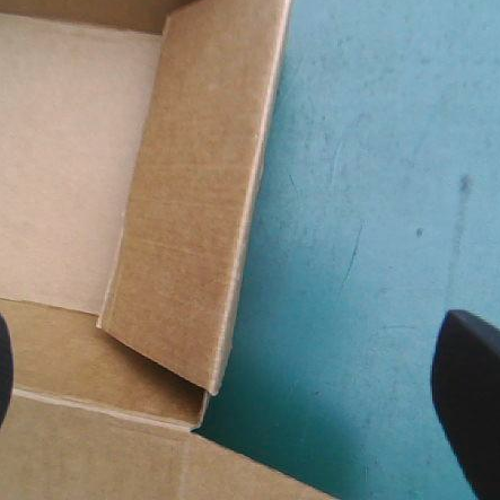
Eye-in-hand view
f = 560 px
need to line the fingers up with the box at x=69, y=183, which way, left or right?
left
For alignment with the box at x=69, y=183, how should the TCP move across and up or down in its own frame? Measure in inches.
left 3.6; down 1.4
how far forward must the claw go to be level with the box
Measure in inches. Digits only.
8.7
